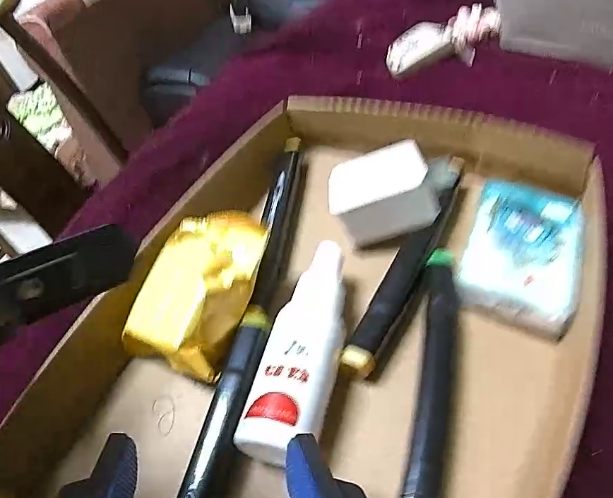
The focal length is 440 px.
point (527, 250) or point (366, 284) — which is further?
point (366, 284)

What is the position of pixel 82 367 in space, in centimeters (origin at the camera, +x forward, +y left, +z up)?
(18.3, 10.6, -5.5)

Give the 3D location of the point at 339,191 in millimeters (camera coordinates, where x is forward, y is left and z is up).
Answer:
(212, -16, 28)

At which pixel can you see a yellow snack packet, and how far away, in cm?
[192,294], 17.5 cm

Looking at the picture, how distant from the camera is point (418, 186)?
0.662ft

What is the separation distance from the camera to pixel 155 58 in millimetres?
1260

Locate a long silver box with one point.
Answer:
[612,26]

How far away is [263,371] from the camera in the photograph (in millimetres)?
148

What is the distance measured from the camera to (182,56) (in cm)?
123.7

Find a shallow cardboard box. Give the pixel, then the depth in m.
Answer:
[513, 439], 0.139 m

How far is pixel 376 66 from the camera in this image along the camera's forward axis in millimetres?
379

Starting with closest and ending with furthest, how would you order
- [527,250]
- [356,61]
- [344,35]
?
[527,250] → [356,61] → [344,35]

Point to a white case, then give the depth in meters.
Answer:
(383, 192), 0.205 meters

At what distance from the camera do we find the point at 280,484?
0.14 m

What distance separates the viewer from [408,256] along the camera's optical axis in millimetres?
191

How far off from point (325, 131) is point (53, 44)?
3.479 ft

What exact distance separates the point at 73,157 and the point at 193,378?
1403 millimetres

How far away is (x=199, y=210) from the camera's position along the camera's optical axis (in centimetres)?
24.2

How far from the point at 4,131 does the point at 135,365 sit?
2.007 ft

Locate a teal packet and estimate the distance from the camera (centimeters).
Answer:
(524, 259), 17.5 centimeters

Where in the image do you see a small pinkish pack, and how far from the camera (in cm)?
(429, 44), 36.5 cm

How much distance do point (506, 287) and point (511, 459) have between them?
0.07m

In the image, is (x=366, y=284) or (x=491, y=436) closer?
(x=491, y=436)
